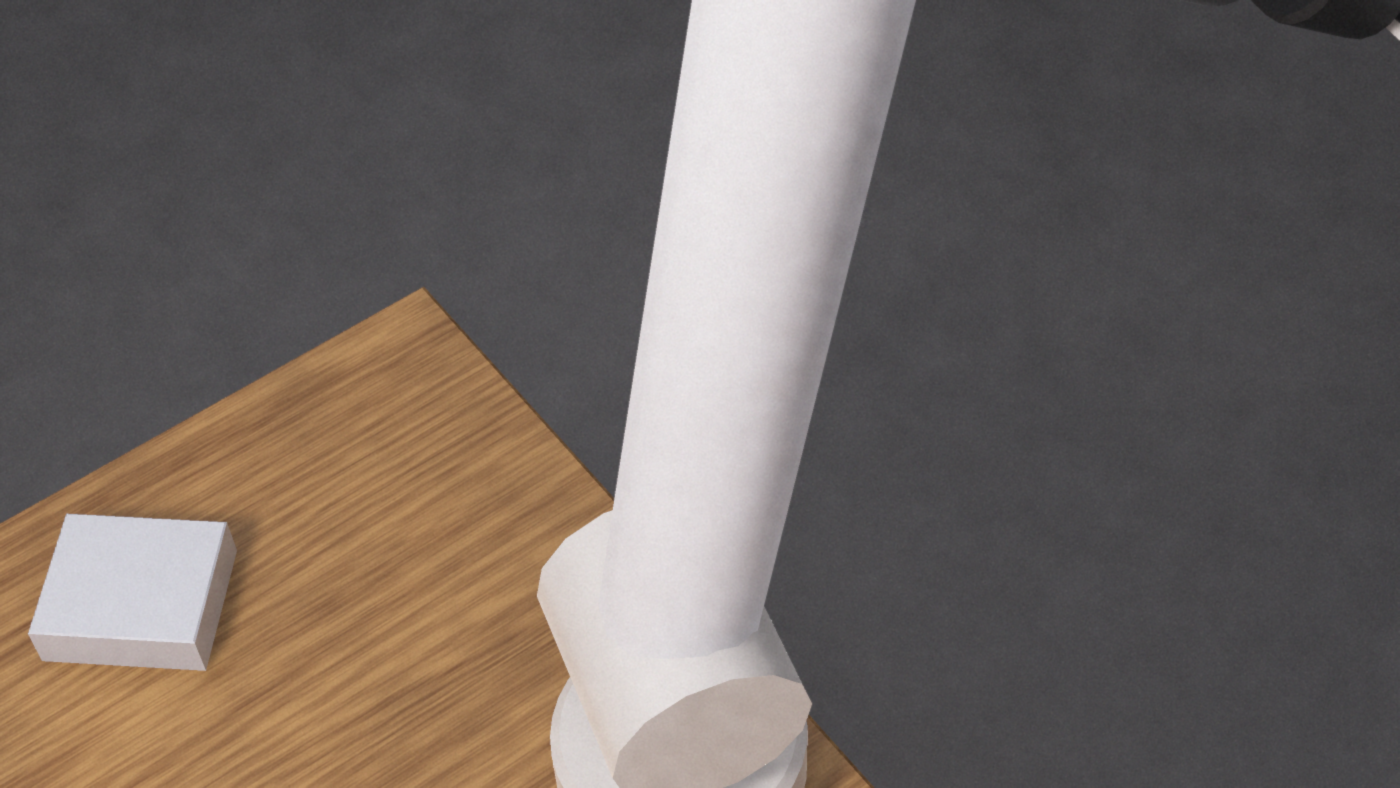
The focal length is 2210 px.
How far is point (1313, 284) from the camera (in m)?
1.946
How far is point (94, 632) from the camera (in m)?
0.922
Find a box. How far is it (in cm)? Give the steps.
Pixel: (134, 592)
Edges: (43, 586), (224, 597)
Size in pixels = √((224 - 43)² + (597 - 586)²) = 181 px
Physical size ≈ 7.6 cm
Depth = focal length · physical size / size in pixels = 2210 · 7.6 / 181 = 92.8 cm
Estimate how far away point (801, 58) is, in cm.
57.5
